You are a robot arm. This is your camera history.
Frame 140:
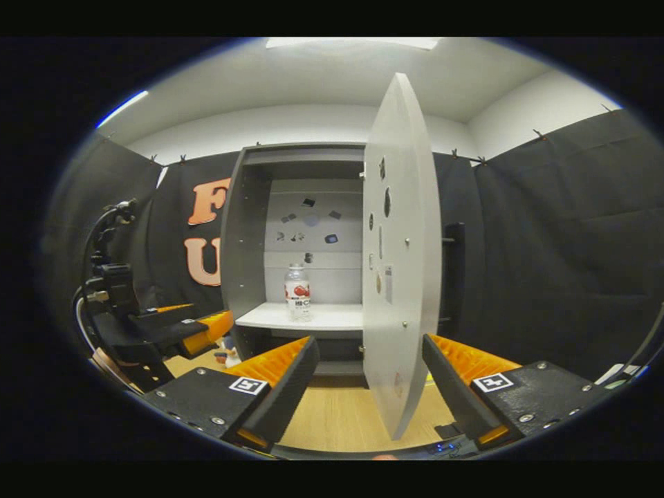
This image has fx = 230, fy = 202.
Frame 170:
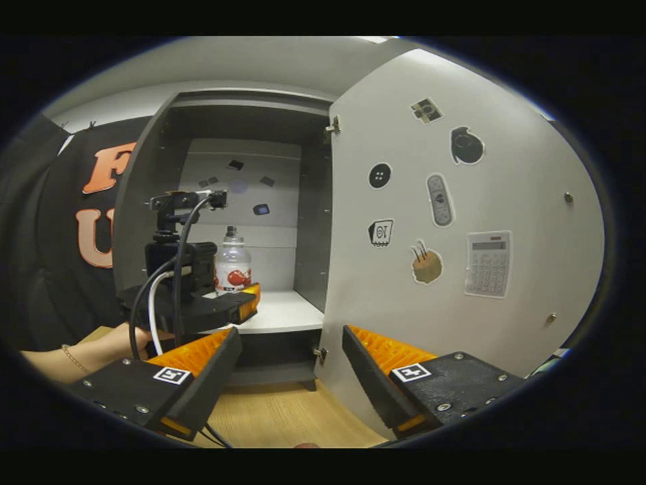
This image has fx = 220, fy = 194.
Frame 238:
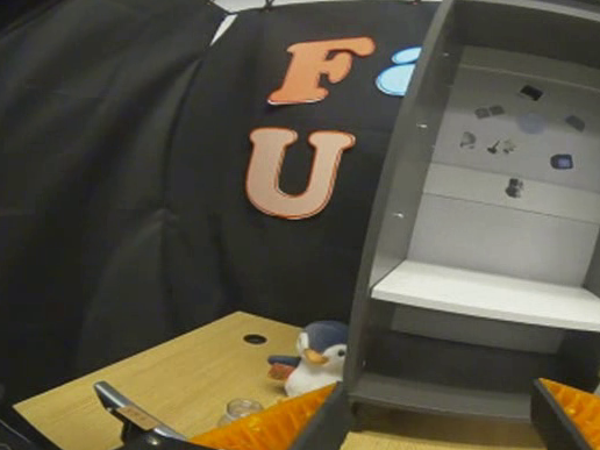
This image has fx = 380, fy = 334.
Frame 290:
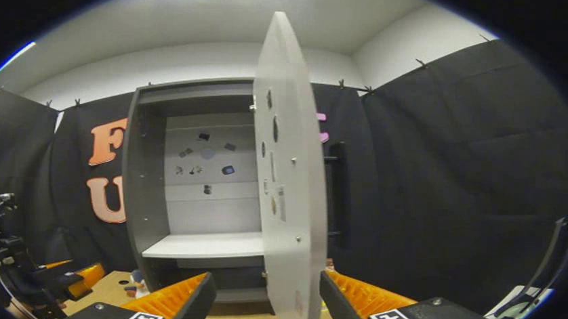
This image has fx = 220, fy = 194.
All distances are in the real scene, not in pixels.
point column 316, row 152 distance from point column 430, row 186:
99.6 centimeters
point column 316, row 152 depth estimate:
18.7 centimeters
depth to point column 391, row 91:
119.2 centimeters
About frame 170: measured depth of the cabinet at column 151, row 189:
32.3 centimeters
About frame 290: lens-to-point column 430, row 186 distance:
88.4 centimeters
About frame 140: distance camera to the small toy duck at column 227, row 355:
67.5 centimeters
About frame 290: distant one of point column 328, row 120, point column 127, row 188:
point column 328, row 120
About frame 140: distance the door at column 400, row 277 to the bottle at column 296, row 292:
41.9 centimeters
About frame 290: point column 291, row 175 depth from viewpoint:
22.9 centimeters
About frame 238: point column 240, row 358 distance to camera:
77.2 centimeters
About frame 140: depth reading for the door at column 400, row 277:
20.9 centimeters
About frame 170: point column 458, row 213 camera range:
15.8 centimeters
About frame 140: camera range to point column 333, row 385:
62.6 centimeters
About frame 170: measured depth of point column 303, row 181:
63.0 centimeters
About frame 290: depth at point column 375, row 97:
132.4 centimeters
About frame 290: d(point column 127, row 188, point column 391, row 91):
143.8 centimeters
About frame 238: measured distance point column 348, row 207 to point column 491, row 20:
63.7 centimeters
